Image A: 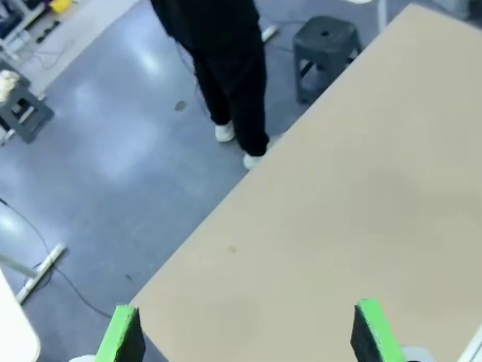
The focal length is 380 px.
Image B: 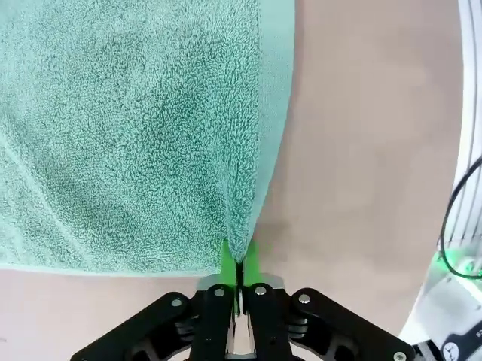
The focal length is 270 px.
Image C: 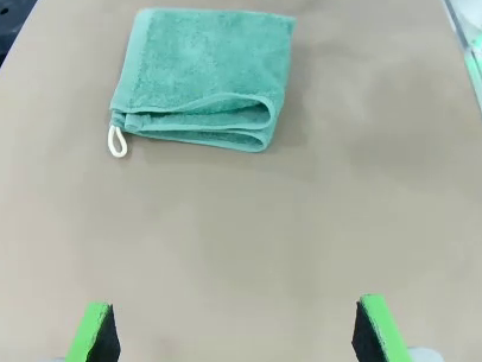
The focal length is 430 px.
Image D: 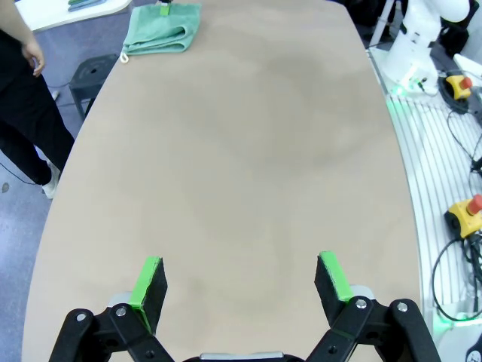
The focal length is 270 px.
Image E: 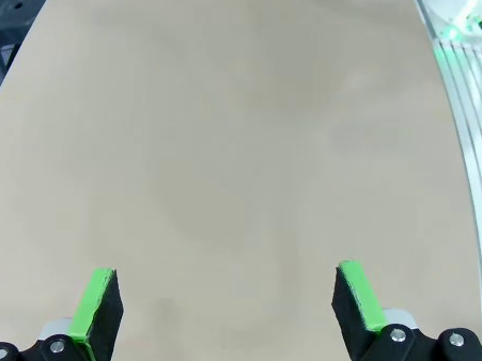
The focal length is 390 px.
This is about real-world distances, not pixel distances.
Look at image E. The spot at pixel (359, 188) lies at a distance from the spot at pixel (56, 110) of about 0.36 m.
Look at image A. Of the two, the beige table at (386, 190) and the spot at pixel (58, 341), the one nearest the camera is the beige table at (386, 190).
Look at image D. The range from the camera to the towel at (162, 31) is 0.56 m.
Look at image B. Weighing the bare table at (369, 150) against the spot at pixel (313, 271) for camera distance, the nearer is the bare table at (369, 150).
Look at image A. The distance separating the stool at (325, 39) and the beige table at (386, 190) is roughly 1.21 m.
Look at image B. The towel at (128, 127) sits 0.13 m from the camera.
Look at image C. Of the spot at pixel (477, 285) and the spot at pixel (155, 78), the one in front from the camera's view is the spot at pixel (477, 285).
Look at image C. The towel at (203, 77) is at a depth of 0.44 m.
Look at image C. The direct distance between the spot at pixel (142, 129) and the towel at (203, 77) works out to 0.08 m.
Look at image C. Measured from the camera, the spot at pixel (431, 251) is 0.38 m away.
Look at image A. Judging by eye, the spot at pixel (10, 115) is 2.58 m from the camera.
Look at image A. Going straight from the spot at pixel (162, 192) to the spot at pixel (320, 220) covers 1.45 m.
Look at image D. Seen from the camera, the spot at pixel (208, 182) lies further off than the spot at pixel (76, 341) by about 0.34 m.
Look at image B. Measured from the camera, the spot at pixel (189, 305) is 0.10 m away.
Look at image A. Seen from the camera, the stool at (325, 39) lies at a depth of 1.75 m.
